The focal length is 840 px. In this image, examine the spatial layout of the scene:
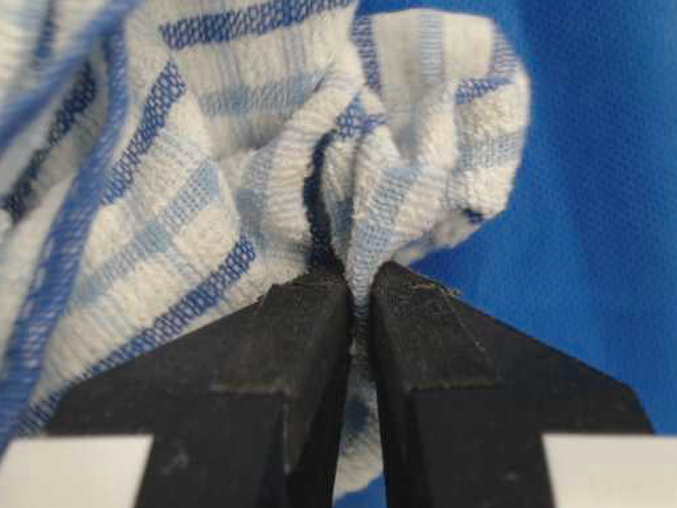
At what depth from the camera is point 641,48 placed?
0.161 m

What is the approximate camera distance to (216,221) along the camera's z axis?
136 millimetres

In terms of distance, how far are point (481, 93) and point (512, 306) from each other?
0.167ft

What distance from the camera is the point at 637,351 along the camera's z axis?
16.6 cm

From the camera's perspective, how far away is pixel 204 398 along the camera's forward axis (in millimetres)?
92

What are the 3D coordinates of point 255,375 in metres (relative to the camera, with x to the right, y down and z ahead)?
(-0.009, 0.014, 0.097)

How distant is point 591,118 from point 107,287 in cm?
9.6

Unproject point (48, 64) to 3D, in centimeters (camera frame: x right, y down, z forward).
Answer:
(-4.4, -2.9, 12.9)

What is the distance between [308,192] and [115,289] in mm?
34

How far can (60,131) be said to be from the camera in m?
0.137

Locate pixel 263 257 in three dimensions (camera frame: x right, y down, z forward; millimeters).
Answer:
(-12, 1, 139)

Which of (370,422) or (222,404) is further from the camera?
(370,422)

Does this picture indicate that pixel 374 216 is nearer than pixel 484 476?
No

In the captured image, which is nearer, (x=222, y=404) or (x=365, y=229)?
(x=222, y=404)

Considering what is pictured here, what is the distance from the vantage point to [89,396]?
0.292 feet

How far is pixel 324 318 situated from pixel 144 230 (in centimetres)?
3.6

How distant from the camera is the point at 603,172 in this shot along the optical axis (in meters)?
0.164

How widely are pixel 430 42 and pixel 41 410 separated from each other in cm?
8.6

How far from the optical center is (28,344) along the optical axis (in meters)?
0.131

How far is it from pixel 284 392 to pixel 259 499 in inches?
0.66

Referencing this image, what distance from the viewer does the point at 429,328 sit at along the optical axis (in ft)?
0.375
